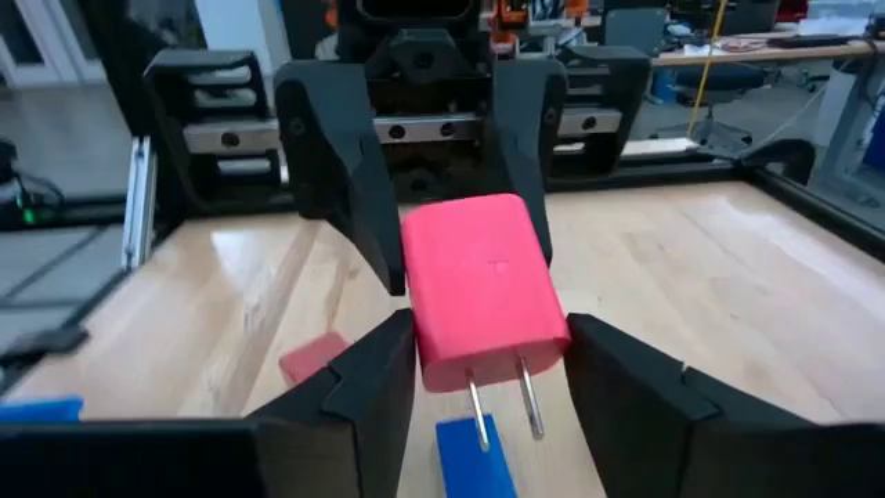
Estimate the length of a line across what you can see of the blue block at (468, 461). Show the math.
Real span ≈ 3.4 cm
Opposite edges: (441, 466), (504, 455)
Apparent span = √((504 − 441)² + (466 − 455)²) = 64 px
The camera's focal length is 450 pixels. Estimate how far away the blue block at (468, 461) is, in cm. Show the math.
Distance = focal length × real span ÷ apparent span = 450 × 3.4 ÷ 64 = 23.9 cm
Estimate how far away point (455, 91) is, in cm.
16.9
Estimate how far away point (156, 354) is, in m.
0.338
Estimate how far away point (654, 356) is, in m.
0.078
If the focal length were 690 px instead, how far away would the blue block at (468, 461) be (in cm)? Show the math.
Distance = focal length × real span ÷ apparent span = 690 × 3.4 ÷ 64 = 36.7 cm
